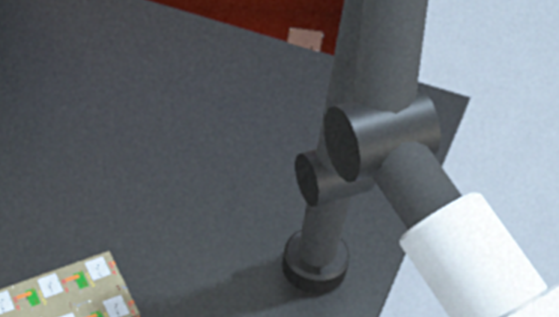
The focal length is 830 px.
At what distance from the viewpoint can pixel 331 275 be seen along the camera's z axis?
932mm

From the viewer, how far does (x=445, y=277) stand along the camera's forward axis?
567 mm

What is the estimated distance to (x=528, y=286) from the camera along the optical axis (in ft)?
1.830

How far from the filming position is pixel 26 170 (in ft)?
3.411

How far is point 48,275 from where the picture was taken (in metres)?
0.891

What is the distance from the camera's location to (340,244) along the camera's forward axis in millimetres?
961

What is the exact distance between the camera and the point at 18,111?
1109 mm

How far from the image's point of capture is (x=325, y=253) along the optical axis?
3.017 feet

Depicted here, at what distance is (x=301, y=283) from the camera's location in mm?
941
